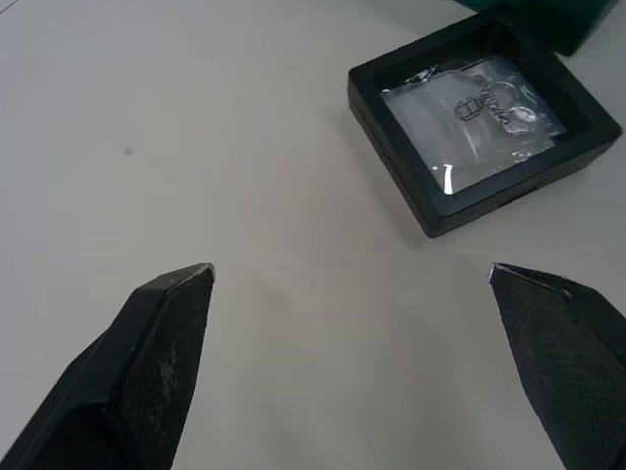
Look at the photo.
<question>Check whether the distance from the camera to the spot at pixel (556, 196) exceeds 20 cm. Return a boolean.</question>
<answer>False</answer>
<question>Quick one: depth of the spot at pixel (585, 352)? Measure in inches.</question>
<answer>The camera is 2.6 in from the spot at pixel (585, 352).</answer>
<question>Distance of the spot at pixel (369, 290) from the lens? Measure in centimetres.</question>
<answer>Its depth is about 13.5 cm.</answer>
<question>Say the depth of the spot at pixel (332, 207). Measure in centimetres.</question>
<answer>15.0 cm.</answer>
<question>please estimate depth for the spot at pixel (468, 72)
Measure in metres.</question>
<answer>About 0.155 m from the camera.</answer>
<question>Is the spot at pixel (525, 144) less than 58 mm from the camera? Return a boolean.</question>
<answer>False</answer>
